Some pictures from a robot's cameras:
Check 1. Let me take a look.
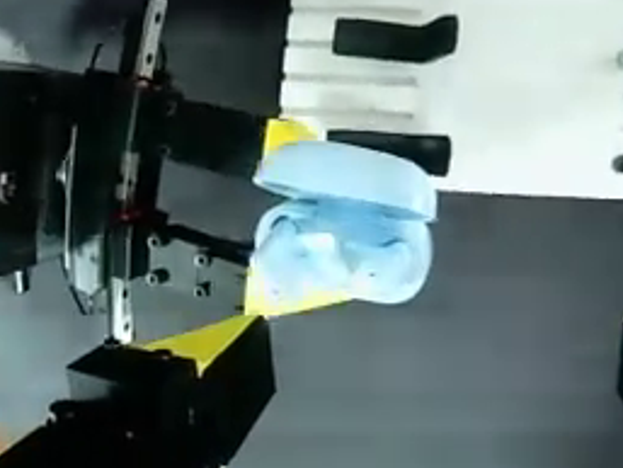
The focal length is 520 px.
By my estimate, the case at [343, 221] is 14 cm from the camera.
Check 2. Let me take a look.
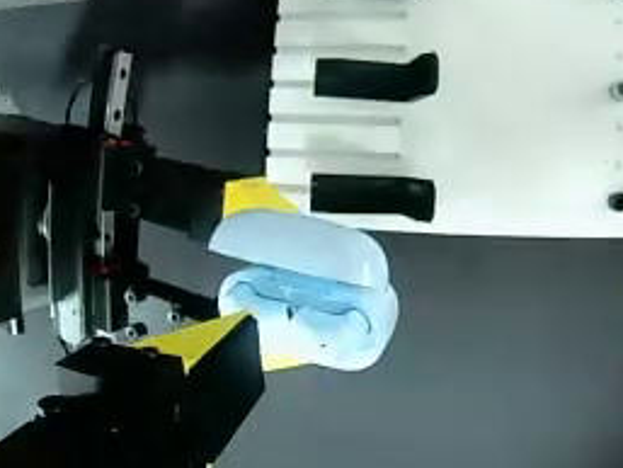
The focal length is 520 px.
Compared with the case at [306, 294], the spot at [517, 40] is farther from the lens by 10 cm.
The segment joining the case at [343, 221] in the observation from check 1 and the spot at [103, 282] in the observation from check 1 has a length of 10 cm.
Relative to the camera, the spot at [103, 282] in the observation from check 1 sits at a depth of 18 cm.
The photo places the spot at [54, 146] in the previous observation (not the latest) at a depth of 17 cm.
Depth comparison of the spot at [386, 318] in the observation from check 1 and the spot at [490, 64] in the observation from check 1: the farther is the spot at [386, 318] in the observation from check 1.
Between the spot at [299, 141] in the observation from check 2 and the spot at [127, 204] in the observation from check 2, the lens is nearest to the spot at [127, 204] in the observation from check 2.
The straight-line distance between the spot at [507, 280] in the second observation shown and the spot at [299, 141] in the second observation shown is 14 cm.
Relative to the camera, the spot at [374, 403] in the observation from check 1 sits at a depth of 32 cm.
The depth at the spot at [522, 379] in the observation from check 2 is 27 cm.
